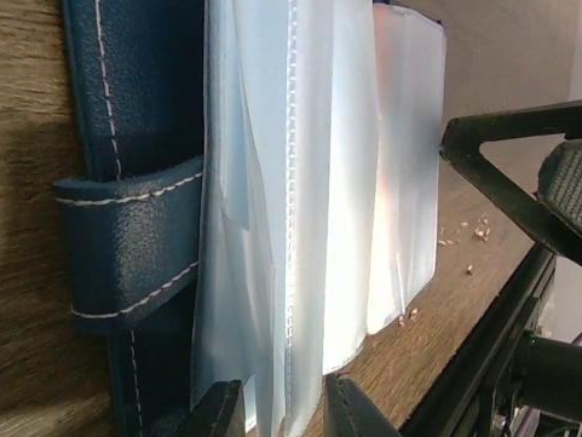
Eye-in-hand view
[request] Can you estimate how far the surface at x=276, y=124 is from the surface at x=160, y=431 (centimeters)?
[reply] 6 centimeters
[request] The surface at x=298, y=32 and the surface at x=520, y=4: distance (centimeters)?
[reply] 30 centimeters
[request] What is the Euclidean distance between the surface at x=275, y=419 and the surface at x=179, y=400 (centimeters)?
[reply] 2 centimeters
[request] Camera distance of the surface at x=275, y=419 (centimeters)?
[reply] 9 centimeters
